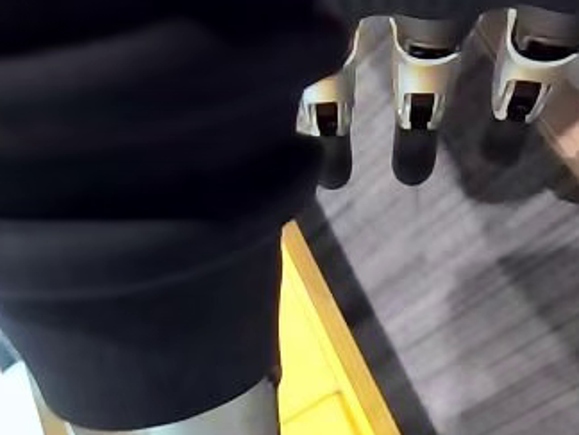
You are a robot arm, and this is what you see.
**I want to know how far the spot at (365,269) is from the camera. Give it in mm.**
723

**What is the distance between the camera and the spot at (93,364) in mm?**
57

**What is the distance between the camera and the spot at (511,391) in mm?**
580

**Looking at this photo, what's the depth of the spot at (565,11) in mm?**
86

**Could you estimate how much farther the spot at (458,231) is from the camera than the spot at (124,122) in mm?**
605

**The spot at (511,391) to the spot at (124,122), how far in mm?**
629

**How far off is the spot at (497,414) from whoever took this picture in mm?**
584

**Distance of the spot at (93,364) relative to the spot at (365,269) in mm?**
680

